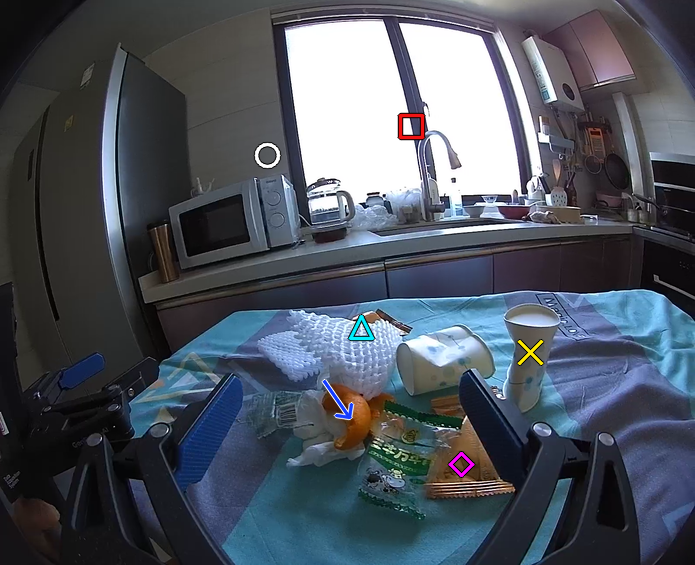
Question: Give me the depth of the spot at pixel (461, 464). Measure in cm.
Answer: Maybe 14.2 cm.

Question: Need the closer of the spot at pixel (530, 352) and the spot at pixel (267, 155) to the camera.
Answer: Should be the spot at pixel (530, 352).

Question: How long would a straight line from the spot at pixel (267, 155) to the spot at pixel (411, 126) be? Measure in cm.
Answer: roughly 77.3 cm

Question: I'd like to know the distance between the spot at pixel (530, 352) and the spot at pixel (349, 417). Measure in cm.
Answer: About 15.2 cm.

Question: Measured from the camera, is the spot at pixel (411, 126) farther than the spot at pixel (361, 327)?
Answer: yes

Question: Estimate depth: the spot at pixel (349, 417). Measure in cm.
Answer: 17.8 cm or so.

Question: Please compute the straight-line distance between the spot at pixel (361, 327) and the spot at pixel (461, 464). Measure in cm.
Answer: It comes to 16.4 cm.

